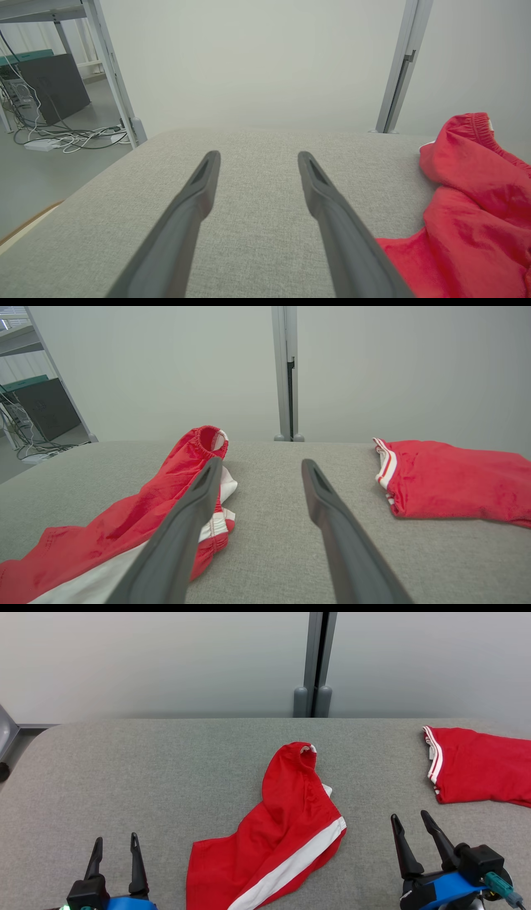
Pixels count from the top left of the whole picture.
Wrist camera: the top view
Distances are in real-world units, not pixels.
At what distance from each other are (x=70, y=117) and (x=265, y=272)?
2.11 m

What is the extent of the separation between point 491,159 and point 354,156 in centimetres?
16.3

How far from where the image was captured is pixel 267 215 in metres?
0.24

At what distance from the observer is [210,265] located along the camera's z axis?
0.19 m

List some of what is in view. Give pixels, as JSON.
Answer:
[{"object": "floor", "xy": [33, 182]}]

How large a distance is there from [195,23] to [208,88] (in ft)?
0.70

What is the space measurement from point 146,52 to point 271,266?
2.714 ft

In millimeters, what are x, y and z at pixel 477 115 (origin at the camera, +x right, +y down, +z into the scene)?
(277, -38, 253)

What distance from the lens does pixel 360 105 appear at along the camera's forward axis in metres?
0.68

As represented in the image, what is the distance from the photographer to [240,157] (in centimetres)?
34.8

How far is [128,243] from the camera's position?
214mm

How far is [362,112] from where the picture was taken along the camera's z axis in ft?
2.27

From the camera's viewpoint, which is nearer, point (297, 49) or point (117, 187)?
point (117, 187)

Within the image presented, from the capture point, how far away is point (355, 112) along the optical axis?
695 millimetres

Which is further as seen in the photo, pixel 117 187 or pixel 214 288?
pixel 117 187

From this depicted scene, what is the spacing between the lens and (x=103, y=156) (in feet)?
3.51

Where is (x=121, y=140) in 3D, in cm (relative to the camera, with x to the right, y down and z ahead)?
(-86.1, -2.1, 119.8)

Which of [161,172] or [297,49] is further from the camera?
[297,49]
